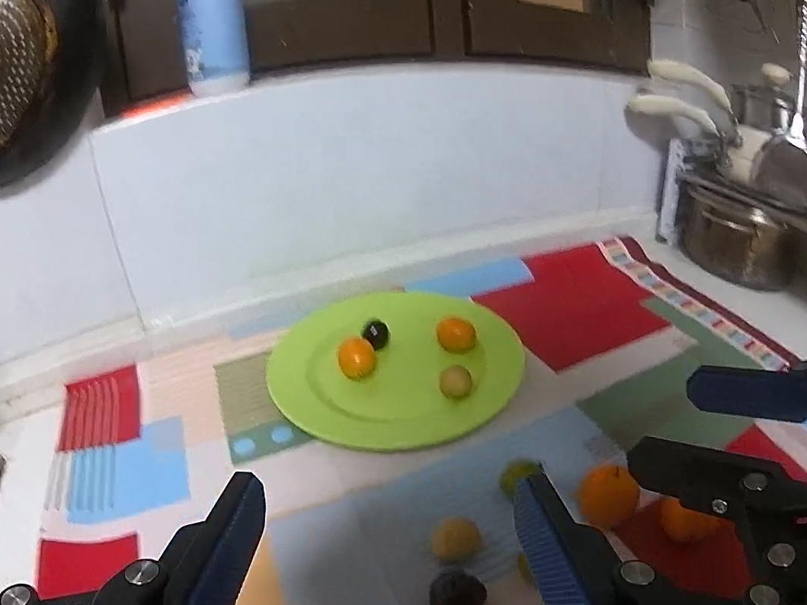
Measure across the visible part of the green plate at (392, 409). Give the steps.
True span ≈ 21.3 cm
Edge pixels: (267, 371), (523, 371)
Span in the image = 523 - 267 = 256 px
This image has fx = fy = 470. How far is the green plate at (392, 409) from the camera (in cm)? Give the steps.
Distance = focal length · true span / span in the image = 470 · 21.3 / 256 = 39.1 cm
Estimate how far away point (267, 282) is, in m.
0.458
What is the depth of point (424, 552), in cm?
26.3
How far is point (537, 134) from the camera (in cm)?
48.2
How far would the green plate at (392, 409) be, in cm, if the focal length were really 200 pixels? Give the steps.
Distance = focal length · true span / span in the image = 200 · 21.3 / 256 = 16.6 cm
